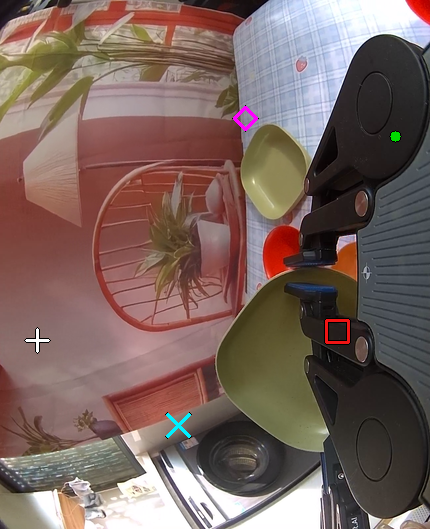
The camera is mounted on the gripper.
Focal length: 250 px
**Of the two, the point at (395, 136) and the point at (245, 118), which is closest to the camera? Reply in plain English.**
The point at (395, 136) is closer to the camera.

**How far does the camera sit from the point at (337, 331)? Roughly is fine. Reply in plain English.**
Approximately 7 cm.

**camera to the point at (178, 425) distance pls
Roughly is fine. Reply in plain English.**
Maybe 122 cm.

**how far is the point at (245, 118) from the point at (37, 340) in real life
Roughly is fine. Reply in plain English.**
Around 66 cm.

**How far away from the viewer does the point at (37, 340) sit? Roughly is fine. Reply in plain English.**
Close to 42 cm.

